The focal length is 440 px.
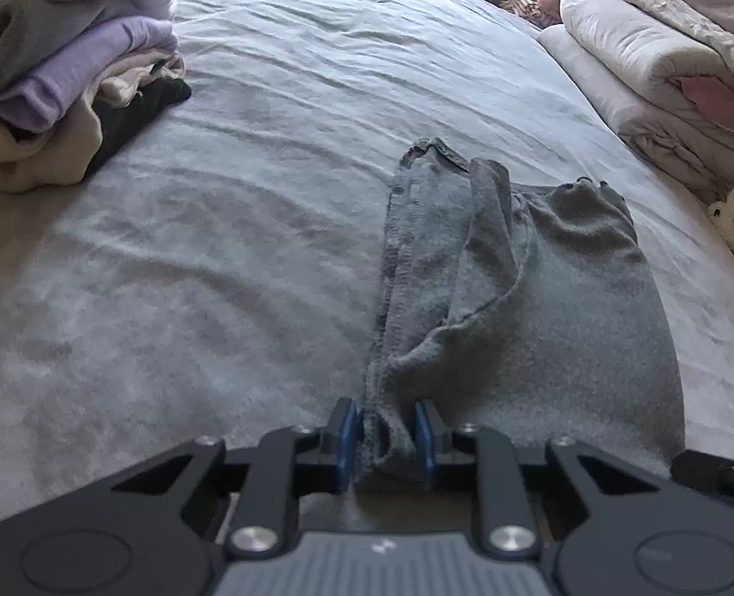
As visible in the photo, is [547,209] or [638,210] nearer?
[547,209]

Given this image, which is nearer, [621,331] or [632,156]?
[621,331]

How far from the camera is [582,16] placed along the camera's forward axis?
0.720 metres

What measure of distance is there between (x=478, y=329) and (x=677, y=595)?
12.7 centimetres

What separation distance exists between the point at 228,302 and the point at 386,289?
0.069 meters

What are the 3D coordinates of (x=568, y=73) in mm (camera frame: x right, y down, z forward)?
(420, -477, 769)

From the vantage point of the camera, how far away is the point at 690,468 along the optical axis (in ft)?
0.503

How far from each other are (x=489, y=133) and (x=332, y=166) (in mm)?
191

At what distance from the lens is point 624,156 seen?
1.729 ft

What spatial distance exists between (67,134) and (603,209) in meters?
0.289

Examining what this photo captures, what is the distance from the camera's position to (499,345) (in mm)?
165

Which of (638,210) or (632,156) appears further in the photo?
(632,156)

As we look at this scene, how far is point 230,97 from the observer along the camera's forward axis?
0.846 ft

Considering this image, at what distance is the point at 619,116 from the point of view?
23.19 inches

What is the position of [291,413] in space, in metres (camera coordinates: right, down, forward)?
(-0.026, 0.039, 0.145)

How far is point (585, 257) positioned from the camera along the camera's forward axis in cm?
22.0

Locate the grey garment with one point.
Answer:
(554, 316)

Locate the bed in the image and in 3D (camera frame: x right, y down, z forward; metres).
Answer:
[270, 127], at (-0.059, -0.104, 0.249)

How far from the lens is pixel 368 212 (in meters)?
0.228
